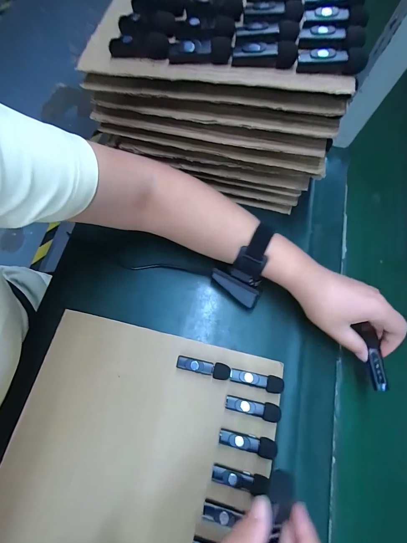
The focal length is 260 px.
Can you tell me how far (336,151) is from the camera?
0.45 m

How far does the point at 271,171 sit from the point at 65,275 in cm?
31.5

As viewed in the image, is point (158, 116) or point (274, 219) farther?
point (274, 219)

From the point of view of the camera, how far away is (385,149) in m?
0.41

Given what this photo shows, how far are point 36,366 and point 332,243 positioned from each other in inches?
18.09

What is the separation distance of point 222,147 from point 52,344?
0.34 meters

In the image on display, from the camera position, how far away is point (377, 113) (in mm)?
379

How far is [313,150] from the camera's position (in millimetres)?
310

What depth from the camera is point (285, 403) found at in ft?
1.07

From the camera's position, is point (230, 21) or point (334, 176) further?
point (334, 176)

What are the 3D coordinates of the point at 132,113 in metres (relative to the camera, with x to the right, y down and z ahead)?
(-0.087, -0.194, 0.321)

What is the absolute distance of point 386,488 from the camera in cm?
40.2

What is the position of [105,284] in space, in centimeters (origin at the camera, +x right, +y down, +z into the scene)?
(-13.9, 1.9, 37.1)

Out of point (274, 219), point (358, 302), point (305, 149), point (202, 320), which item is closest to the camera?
point (358, 302)

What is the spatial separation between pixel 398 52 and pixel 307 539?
49.2cm

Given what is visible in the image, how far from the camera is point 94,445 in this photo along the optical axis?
325mm

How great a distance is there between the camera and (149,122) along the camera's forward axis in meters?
0.33

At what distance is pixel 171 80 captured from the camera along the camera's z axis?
0.912 feet

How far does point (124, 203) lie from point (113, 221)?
30mm

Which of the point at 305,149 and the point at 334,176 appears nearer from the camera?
the point at 305,149

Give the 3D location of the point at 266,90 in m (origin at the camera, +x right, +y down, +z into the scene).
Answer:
(0.066, -0.189, 0.274)

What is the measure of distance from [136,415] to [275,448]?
0.18m

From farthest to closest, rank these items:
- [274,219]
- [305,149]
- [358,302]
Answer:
[274,219]
[305,149]
[358,302]
